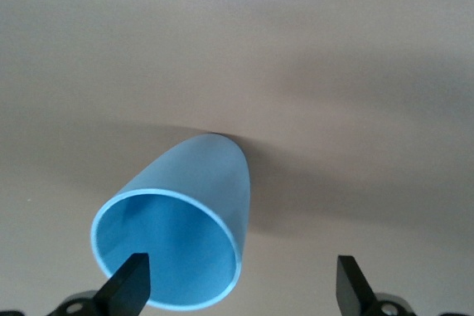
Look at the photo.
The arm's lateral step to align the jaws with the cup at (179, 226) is 2.0 in to the left.
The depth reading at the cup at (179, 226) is 9.0 in.
